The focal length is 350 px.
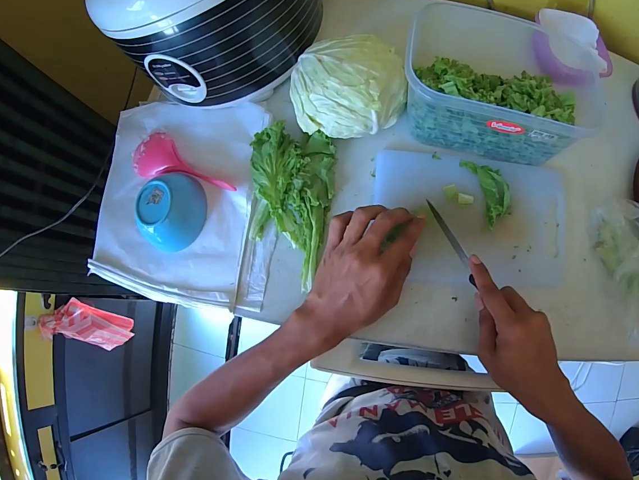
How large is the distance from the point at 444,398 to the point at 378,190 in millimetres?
253

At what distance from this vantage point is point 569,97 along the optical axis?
0.30 meters

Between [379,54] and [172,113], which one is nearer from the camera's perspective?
[379,54]

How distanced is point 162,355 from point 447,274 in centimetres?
136.5

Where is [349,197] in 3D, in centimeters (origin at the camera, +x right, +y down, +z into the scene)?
(3.4, -4.9, 39.9)

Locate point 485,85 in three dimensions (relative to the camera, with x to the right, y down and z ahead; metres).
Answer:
(0.189, -0.182, 0.341)

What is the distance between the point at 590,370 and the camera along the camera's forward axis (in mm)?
1159

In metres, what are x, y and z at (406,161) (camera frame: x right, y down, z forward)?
(0.100, -0.091, 0.386)

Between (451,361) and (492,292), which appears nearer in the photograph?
(492,292)

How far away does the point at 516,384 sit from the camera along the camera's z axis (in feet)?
0.88

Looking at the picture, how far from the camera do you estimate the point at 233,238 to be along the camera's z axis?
1.346 ft

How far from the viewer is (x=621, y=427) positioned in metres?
1.09

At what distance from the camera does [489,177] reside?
0.36 metres

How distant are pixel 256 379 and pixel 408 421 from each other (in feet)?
0.53

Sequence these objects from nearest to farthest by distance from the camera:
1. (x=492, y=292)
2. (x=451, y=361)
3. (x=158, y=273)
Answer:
(x=492, y=292), (x=158, y=273), (x=451, y=361)

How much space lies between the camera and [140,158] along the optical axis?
0.43 metres

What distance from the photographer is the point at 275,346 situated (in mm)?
341

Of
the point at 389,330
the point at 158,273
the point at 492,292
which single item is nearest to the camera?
the point at 492,292

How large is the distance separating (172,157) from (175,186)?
0.06 meters

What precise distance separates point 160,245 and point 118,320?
0.71m

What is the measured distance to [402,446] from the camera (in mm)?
262

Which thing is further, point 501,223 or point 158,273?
point 158,273

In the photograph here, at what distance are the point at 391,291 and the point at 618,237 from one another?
0.972 feet
